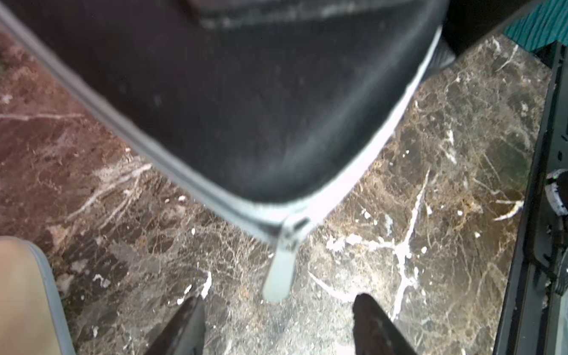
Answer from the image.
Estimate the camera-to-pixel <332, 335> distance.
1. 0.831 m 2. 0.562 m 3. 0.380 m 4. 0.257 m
4. 0.257 m
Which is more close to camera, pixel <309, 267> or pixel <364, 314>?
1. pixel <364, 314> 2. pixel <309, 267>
1. pixel <364, 314>
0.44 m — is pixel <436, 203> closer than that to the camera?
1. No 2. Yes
2. Yes
